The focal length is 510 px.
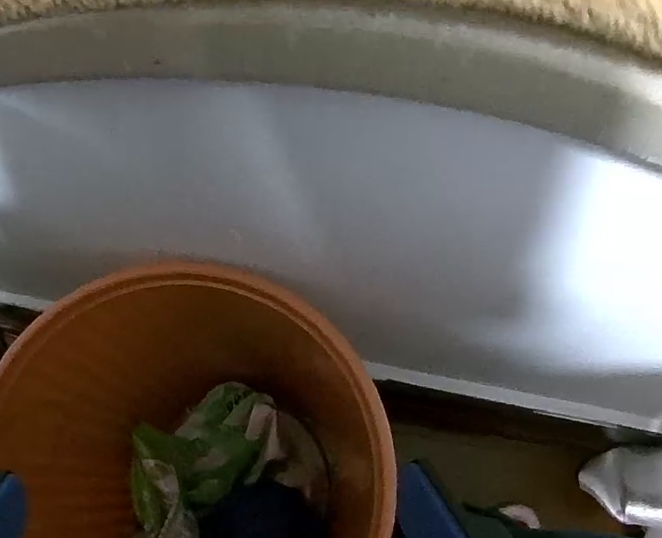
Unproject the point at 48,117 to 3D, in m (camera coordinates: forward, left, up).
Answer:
(0.159, 0.098, 0.059)

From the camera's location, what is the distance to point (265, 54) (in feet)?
0.336

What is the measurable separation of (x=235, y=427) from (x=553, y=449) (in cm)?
33.4

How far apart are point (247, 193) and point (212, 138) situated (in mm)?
38

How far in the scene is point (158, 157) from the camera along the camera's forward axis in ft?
0.598

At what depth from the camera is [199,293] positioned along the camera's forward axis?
27.8 cm

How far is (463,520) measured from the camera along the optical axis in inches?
3.45

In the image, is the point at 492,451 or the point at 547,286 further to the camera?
the point at 492,451

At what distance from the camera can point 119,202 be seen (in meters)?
0.226

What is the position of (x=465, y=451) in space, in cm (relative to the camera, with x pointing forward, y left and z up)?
(47.7, -14.1, -17.5)

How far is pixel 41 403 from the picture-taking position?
271 mm

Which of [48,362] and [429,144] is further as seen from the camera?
[48,362]

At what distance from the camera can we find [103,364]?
1.011 feet

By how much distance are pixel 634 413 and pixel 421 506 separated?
1.287 feet

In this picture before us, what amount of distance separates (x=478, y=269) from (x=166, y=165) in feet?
0.454

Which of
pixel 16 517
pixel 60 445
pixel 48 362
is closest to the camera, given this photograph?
pixel 16 517

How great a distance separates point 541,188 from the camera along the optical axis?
0.154 meters

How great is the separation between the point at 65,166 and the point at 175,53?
0.122m

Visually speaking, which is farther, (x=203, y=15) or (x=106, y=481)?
(x=106, y=481)

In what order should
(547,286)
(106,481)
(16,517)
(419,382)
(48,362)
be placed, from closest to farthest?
1. (16,517)
2. (547,286)
3. (48,362)
4. (106,481)
5. (419,382)

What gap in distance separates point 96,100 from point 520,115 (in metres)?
0.126

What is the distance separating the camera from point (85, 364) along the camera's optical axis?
296 mm

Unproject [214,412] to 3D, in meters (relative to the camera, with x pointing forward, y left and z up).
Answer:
(0.396, 0.093, -0.117)
